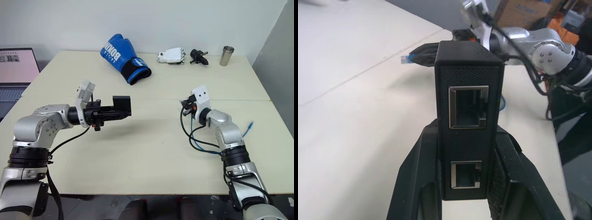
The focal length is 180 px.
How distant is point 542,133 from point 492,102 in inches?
12.93

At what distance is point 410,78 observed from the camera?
1.106ft

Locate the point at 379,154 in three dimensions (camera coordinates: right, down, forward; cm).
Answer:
(-7.8, 5.1, 21.4)

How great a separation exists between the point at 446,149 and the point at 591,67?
33.4cm

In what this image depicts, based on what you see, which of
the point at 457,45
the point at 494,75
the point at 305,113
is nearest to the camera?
the point at 494,75

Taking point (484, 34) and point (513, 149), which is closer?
point (513, 149)

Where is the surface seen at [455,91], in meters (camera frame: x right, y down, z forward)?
(0.004, -0.007, 0.062)

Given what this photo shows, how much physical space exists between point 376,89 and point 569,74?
320mm

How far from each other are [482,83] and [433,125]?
37 millimetres

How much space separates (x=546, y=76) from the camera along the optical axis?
31.6 centimetres

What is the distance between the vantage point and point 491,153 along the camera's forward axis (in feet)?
0.224

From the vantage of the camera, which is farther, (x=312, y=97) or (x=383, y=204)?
(x=312, y=97)

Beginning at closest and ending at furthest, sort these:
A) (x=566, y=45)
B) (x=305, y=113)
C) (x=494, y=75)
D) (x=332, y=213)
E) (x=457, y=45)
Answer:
(x=494, y=75)
(x=457, y=45)
(x=332, y=213)
(x=305, y=113)
(x=566, y=45)

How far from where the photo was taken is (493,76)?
61 millimetres

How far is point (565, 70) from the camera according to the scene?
0.294 meters

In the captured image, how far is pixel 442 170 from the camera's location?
0.072 meters

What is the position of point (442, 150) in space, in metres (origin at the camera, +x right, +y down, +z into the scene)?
(-0.001, 0.015, 0.069)

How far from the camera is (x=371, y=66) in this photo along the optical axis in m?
0.330

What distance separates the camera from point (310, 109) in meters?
0.229

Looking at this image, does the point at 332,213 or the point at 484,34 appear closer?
the point at 332,213

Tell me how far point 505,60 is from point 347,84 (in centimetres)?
25.8

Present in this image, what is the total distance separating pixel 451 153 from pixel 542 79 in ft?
1.039

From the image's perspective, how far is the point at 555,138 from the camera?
1.127 feet
